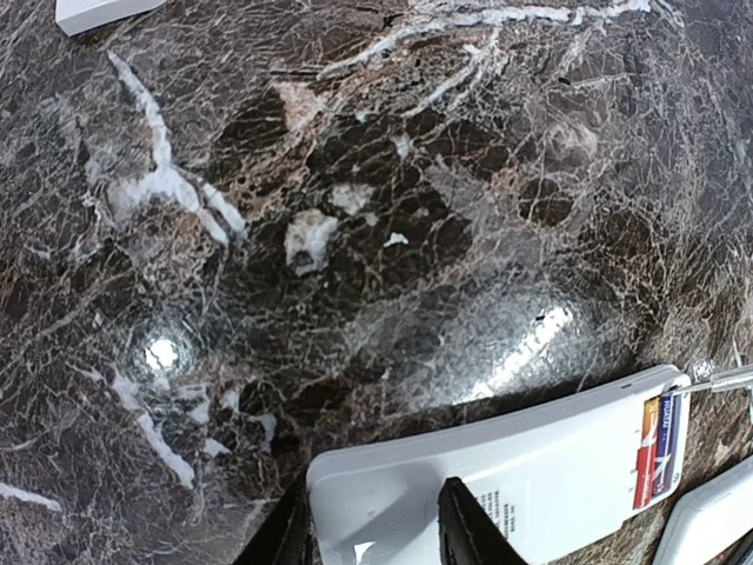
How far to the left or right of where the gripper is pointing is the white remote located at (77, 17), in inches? Roughly 3.4 in to the left for the white remote located at (77, 17).
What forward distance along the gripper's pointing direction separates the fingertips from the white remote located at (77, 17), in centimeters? 3.9 cm in the pointing direction.
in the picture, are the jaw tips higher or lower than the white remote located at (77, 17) The jaw tips are lower in the picture.
